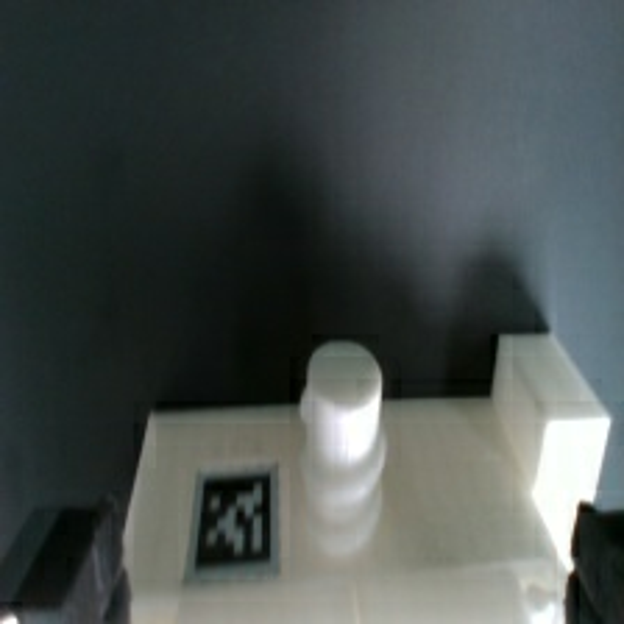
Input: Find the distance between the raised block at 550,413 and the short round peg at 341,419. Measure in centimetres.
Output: Around 6.7 cm
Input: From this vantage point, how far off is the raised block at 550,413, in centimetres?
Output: Around 13.2 cm
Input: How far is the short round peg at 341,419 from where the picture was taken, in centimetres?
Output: Around 11.2 cm
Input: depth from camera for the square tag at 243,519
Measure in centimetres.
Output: Around 12.3 cm
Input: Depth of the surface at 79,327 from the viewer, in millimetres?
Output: Around 140 mm
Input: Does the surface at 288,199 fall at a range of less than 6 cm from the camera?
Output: No
